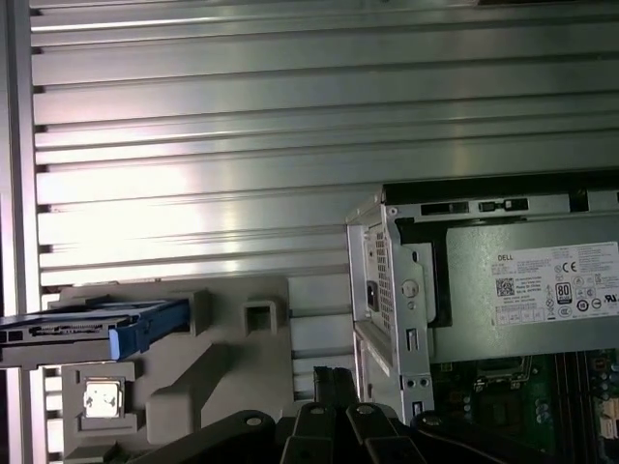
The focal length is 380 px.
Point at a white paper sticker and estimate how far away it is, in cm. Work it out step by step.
Pixel: (559, 282)
Opposite edges: (553, 248), (559, 320)
Size in pixels = √((559 − 553)² + (320 − 248)²) = 72 px
Physical size ≈ 4.2 cm
Depth = focal length × physical size ÷ size in pixels = 380 × 4.2 ÷ 72 = 22.2 cm
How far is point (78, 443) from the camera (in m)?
0.349
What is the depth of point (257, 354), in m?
0.363
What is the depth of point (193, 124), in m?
0.378
